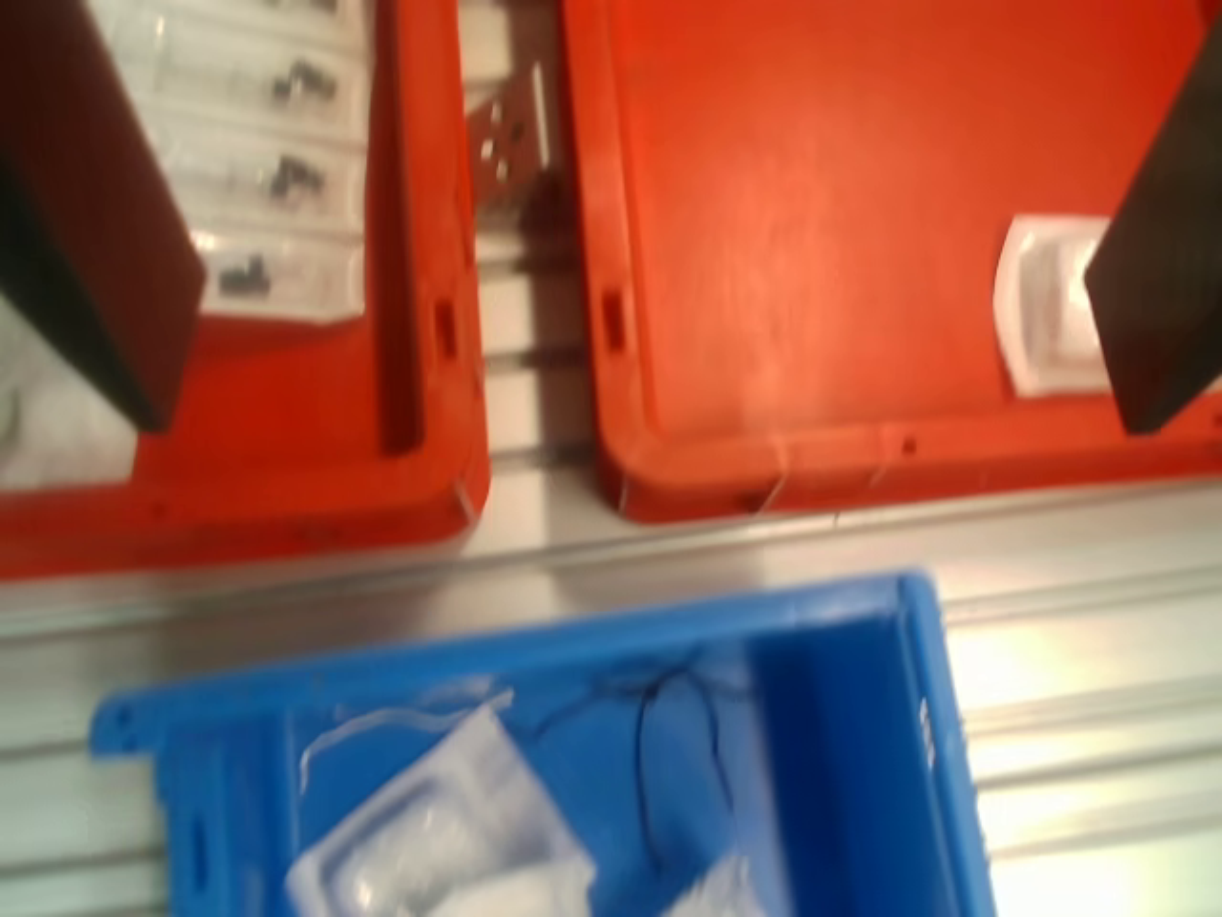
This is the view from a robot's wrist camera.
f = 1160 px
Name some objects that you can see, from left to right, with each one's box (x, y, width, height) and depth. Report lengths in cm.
1. red plastic tray: [0, 0, 489, 577], 44.9 cm
2. white plastic package: [0, 294, 137, 197], 43.6 cm
3. blue plastic bin: [92, 575, 903, 342], 42.6 cm
4. white plastic package: [141, 111, 224, 126], 44.1 cm
5. white plastic package: [191, 229, 174, 96], 44.5 cm
6. white blister package: [288, 707, 306, 210], 39.7 cm
7. white string: [300, 688, 214, 107], 42.3 cm
8. metal bracket: [468, 63, 86, 147], 45.2 cm
9. red plastic tray: [565, 0, 657, 520], 47.7 cm
10. white blister package: [995, 216, 116, 181], 44.9 cm

